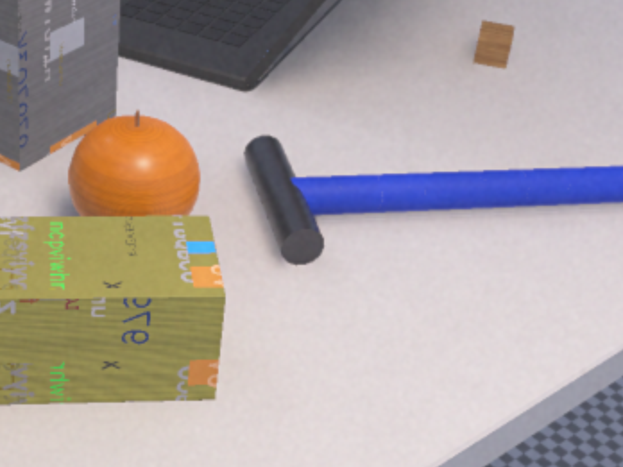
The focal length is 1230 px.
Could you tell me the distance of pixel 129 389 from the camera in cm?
62.3

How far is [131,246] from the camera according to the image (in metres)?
0.623

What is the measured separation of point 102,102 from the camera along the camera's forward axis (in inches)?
33.28

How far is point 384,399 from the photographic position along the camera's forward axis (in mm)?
656

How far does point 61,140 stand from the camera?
0.820 meters

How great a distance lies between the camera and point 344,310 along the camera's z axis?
0.715 meters

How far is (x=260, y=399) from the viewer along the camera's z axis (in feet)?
2.110

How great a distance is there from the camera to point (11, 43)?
2.441 feet
